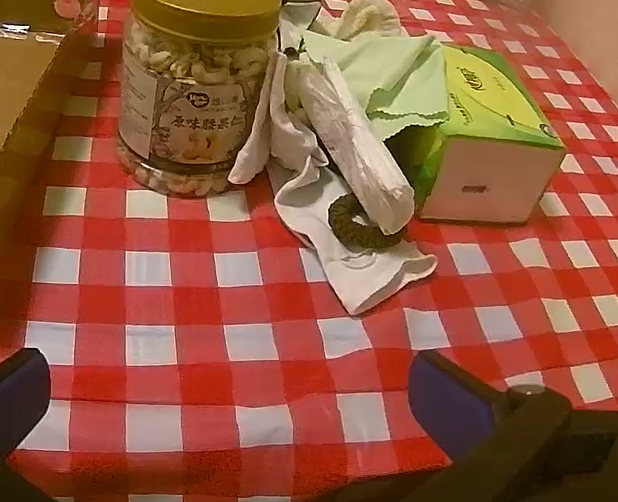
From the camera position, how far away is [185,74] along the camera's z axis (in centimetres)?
33.5

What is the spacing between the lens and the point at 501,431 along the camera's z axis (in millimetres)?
84

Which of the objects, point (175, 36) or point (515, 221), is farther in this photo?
point (515, 221)

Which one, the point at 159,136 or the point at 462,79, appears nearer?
the point at 159,136

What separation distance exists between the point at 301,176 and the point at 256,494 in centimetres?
20.5

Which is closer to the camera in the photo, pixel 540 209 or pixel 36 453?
pixel 36 453

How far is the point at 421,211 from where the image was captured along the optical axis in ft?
1.378

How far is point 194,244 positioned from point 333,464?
0.162 m

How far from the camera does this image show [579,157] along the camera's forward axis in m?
0.543

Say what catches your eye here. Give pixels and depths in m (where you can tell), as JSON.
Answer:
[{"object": "folded white towel", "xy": [360, 143], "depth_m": 0.358}, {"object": "dark hair tie", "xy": [360, 216]}, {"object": "desk", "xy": [215, 297], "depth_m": 0.348}, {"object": "green tissue box", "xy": [490, 135], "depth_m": 0.376}, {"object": "pale green cloth", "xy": [393, 70], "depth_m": 0.395}]

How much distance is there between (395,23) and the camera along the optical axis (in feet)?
1.657

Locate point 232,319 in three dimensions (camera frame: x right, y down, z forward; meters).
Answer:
(-0.043, 0.039, 0.339)

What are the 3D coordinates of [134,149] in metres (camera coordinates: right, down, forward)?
(-0.114, -0.067, 0.382)

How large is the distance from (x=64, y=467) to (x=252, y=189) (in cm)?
22.9

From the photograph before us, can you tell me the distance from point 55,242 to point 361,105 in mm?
216

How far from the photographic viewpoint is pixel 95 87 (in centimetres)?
45.8

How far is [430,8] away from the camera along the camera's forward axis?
2.306 ft

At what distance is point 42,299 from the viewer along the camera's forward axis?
0.315m
